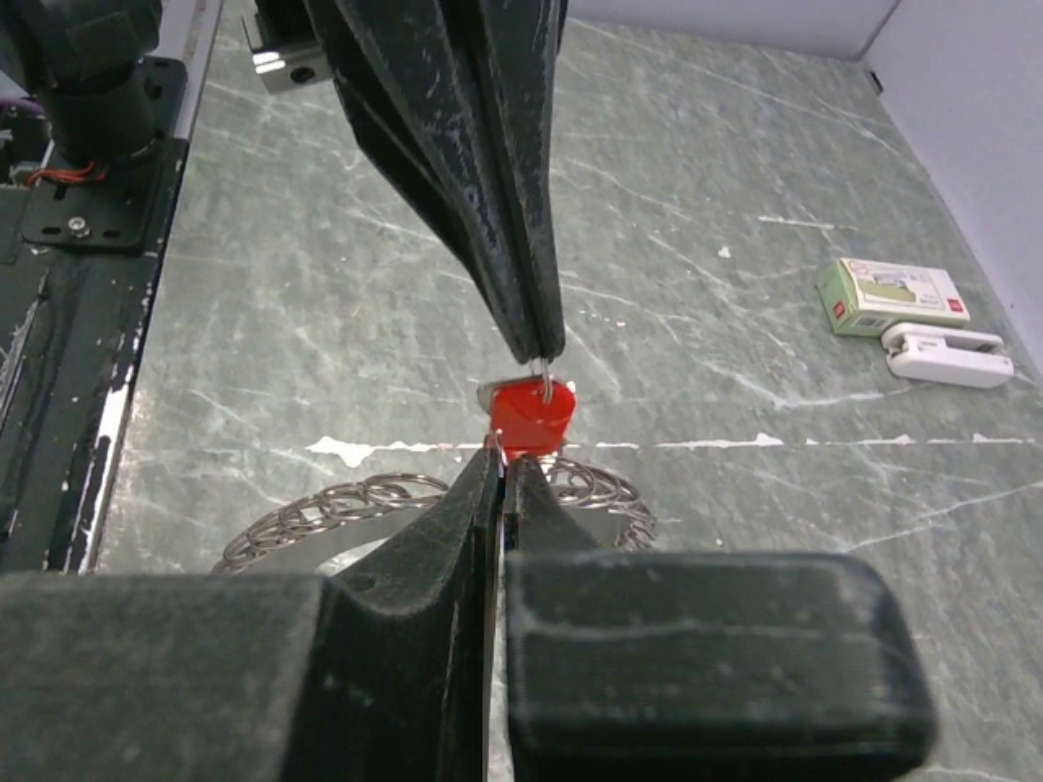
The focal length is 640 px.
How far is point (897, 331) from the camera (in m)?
0.515
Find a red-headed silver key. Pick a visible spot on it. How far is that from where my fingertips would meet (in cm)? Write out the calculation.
Where the fingertips would meet: at (520, 459), depth ≈ 14.9 cm
Red-headed silver key: at (525, 416), depth ≈ 15.2 cm
Ahead = object depth - fingertip depth = 15.2 - 14.9 = 0.3 cm
Right of the fingertips ≈ 0.1 cm
Down from the fingertips ≈ -1.0 cm
Distance = √(ahead² + right² + down²) = √(0.3² + 0.1² + (-1.0)²) = 1.0 cm
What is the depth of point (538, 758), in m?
0.029
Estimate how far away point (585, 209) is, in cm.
54.3
